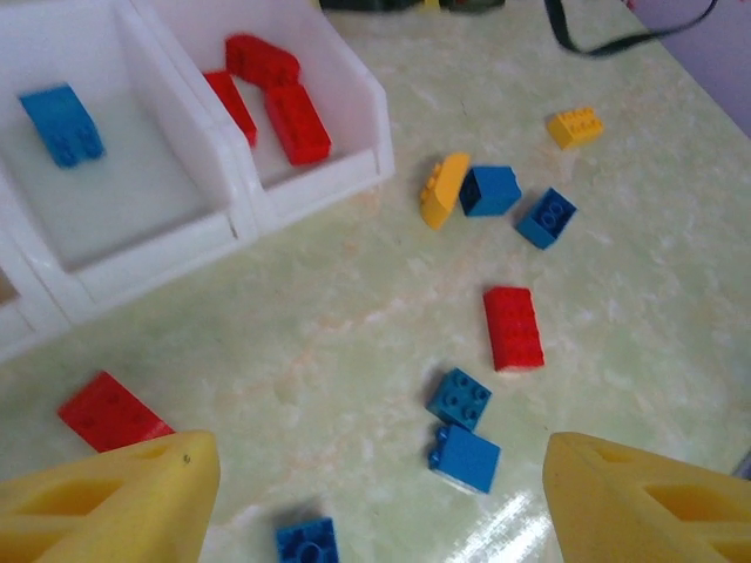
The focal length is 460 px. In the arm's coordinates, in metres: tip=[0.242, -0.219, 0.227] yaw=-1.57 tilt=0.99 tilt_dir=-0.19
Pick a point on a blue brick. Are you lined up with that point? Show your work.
Blue brick: pixel (460, 399)
Where the gripper would land if lowered vertically: (283, 476)
Gap right in the image: about 0.113 m
Gap up in the image: about 0.051 m
Image right, in the arm's axes = (cos(yaw), sin(yaw)) = (cos(-1.57), sin(-1.57)) = (0.001, -1.000)
Image up, in the arm's axes = (-sin(yaw), cos(yaw)) = (1.000, 0.001)
Move = gap right * image right + gap up * image up = 0.113 * (0.001, -1.000) + 0.051 * (1.000, 0.001) = (0.051, -0.113) m
Target = tip + move = (0.242, -0.219) + (0.051, -0.113) = (0.293, -0.332) m
Length of the move = sqrt(0.051^2 + (-0.113)^2) = 0.124 m
Lined up (within 0.02 m)? 0.124 >= 0.02, so no
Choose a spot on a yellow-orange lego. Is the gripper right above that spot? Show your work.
Yellow-orange lego: pixel (439, 196)
Where the gripper would land if lowered vertically: (283, 476)
Gap right in the image: about 0.097 m
Gap up in the image: about 0.205 m
Image right, in the arm's axes = (cos(yaw), sin(yaw)) = (cos(-1.57), sin(-1.57)) = (0.001, -1.000)
Image up, in the arm's axes = (-sin(yaw), cos(yaw)) = (1.000, 0.001)
Move = gap right * image right + gap up * image up = 0.097 * (0.001, -1.000) + 0.205 * (1.000, 0.001) = (0.205, -0.097) m
Target = tip + move = (0.242, -0.219) + (0.205, -0.097) = (0.447, -0.316) m
Length of the move = sqrt(0.205^2 + (-0.097)^2) = 0.227 m
Lined up (within 0.02 m)? 0.227 >= 0.02, so no
